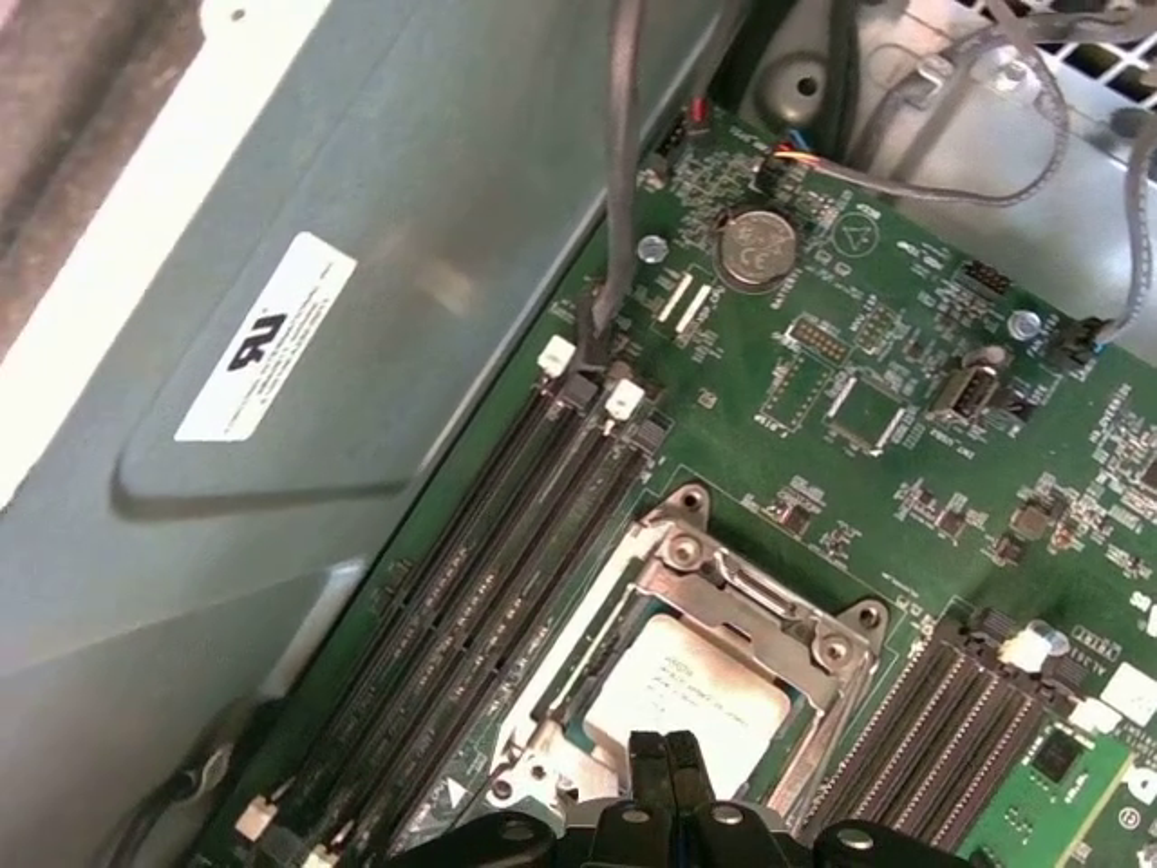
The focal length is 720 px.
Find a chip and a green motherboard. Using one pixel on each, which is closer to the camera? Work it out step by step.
Chip: at (1062, 749), depth ≈ 16.9 cm
Green motherboard: at (906, 434), depth ≈ 19.1 cm
Comparison: 16.9 < 19.1
Answer: chip
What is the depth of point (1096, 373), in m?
0.188
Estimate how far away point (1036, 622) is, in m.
0.186
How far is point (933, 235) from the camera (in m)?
0.194
